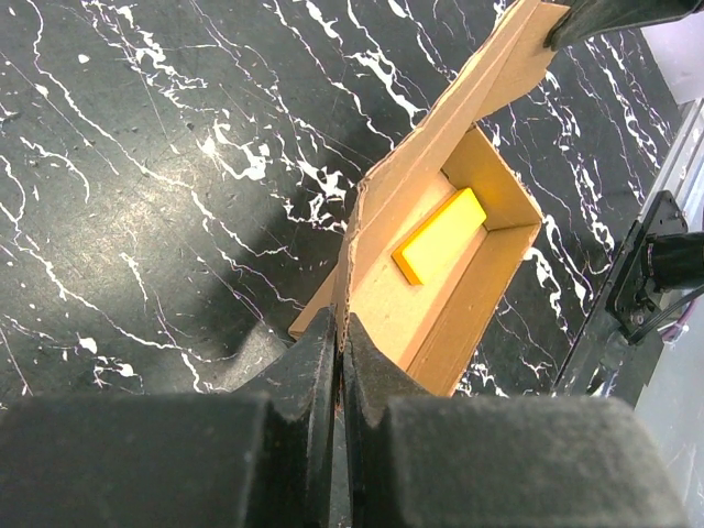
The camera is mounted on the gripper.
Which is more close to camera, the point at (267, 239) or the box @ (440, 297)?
point at (267, 239)
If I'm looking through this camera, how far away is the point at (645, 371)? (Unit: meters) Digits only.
0.477
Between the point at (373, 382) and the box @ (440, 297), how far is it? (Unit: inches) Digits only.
9.8
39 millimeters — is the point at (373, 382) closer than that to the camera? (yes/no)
No
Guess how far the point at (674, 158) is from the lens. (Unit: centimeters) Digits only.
55.5
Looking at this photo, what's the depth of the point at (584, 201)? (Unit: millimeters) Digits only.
442
